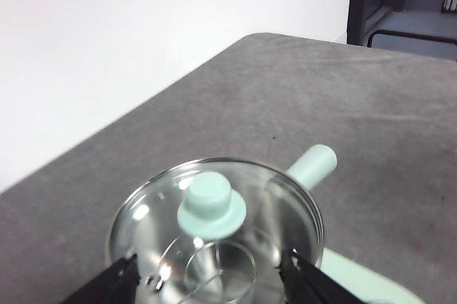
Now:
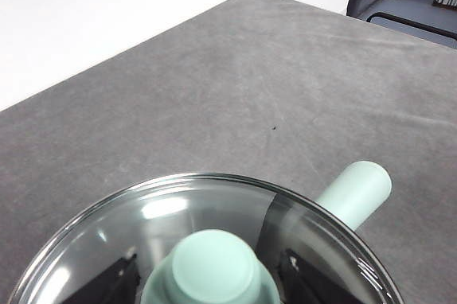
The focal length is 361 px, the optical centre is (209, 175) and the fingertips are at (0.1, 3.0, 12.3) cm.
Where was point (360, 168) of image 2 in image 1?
[315, 149]
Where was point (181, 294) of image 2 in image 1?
[192, 196]
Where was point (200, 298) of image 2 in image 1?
[201, 195]
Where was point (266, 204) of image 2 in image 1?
[250, 175]
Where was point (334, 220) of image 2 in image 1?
[292, 180]
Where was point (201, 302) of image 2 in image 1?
[201, 197]
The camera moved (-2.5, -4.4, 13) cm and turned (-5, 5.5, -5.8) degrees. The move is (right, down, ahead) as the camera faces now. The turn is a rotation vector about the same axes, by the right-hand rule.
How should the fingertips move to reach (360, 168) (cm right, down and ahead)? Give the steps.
In image 1: (315, 149)
Lens distortion: small
With the camera's turn undone = (315, 149) rotated by (5, -5.5, 5.8) degrees = (283, 127)
Disparity in x = 283 − 360 = -77 px
Pixels from centre = 283 − 209 = 74 px
Depth = (focal length × move right − pixels from centre × move ahead) / disparity = (361 × (-2.5) − 74 × 13) / (-77) = (-902.5 − 962) / (-77) = -1864.5 / (-77) = 24.2 cm
Right of the camera = (x − centre x) × depth / focal length = (360 − 209) × 24.2 / 361 = 10.1 cm
Down from the camera = (y − centre y) × depth / focal length = (168 − 175) × 24.2 / 361 = -0.5 cm
From the fingertips = (right, down, depth) − fingertips = (10.1, -0.5, 24.2) − (0.1, 3.0, 12.3) = (10.0, -3.5, 11.9) cm
Between the fingers? no
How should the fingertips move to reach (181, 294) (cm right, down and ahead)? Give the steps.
In image 1: (192, 196)
Lens distortion: small
With the camera's turn undone = (192, 196) rotated by (5, -5.5, 5.8) degrees = (157, 161)
Disparity in y = 161 − 294 = -133 px
Pixels from centre = 161 − 175 = -14 px
Depth = (focal length × move down − pixels from centre × move ahead) / disparity = (361 × (-4.4) − (-14) × 13) / (-133) = (-1588.4 − (-182)) / (-133) = -1406.4 / (-133) = 10.6 cm
Right of the camera = (x − centre x) × depth / focal length = (181 − 209) × 10.6 / 361 = -0.8 cm
Down from the camera = (y − centre y) × depth / focal length = (294 − 175) × 10.6 / 361 = 3.5 cm
From the fingertips = (right, down, depth) − fingertips = (-0.8, 3.5, 10.6) − (0.1, 3.0, 12.3) = (-0.9, 0.5, -1.7) cm
Between the fingers? yes
